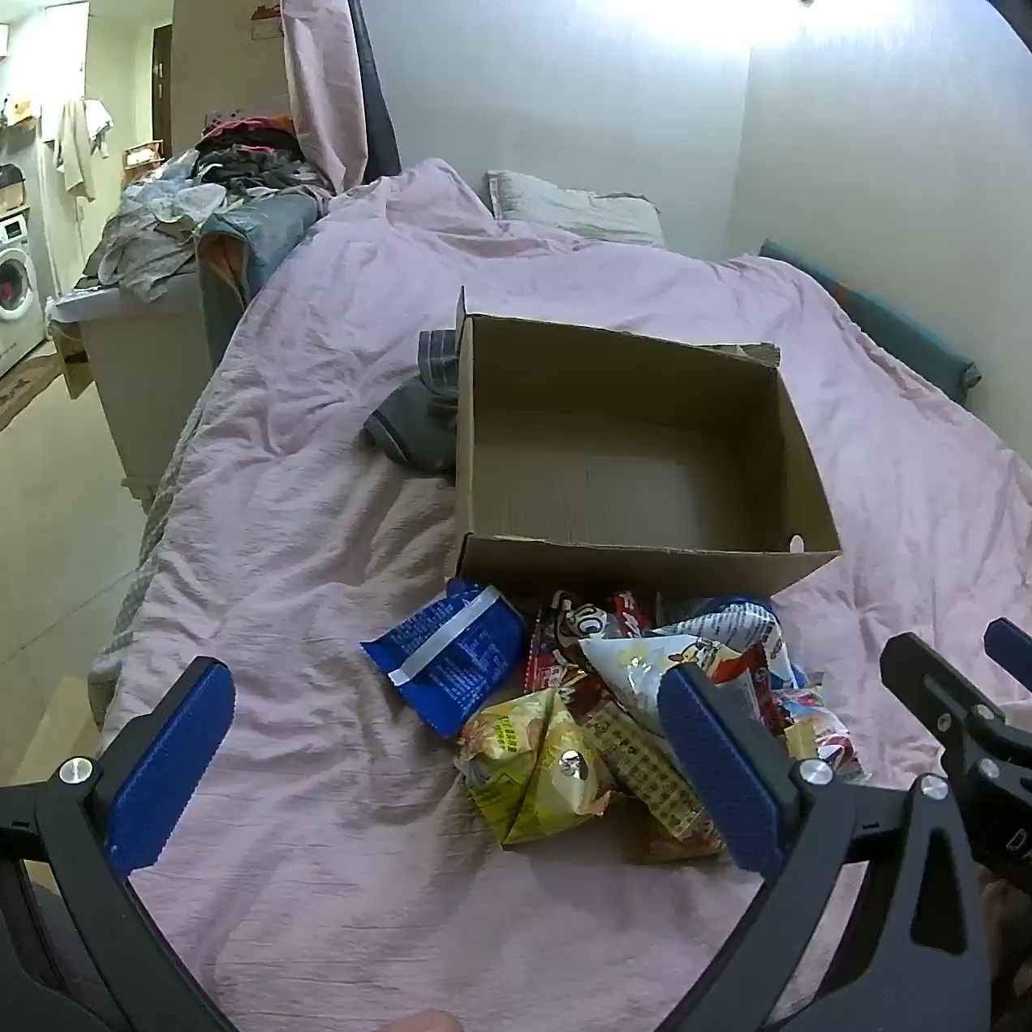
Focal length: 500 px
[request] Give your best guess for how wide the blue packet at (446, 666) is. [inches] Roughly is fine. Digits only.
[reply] 3
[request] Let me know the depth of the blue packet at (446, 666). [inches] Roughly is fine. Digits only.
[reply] 11
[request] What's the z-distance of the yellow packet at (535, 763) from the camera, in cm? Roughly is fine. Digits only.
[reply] 19
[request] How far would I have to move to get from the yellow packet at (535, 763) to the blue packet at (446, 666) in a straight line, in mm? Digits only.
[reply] 87
